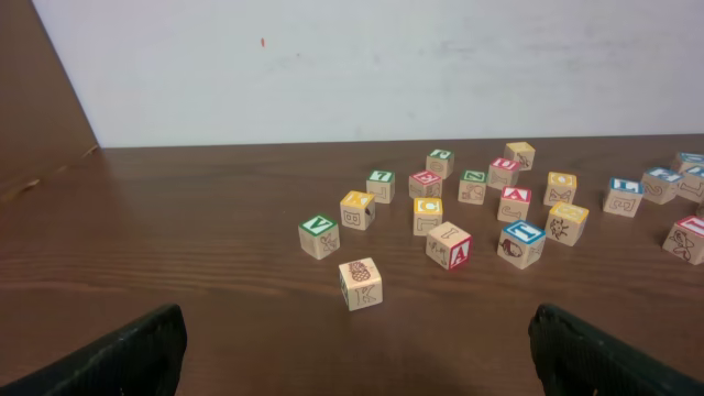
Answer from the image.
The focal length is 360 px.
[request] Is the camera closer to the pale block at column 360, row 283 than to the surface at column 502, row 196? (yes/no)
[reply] Yes.
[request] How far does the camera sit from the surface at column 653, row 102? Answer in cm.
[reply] Approximately 55.8 cm.
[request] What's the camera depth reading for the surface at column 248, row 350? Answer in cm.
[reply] Approximately 27.9 cm.
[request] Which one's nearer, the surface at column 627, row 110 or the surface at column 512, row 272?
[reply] The surface at column 512, row 272.
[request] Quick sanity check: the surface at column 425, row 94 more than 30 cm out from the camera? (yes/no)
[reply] Yes.
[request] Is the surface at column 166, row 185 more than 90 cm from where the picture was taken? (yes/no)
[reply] No.
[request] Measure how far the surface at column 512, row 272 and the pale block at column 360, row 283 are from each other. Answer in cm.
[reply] Approximately 15.0 cm.
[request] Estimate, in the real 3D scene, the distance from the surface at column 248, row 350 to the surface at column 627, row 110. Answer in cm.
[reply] Approximately 64.9 cm.
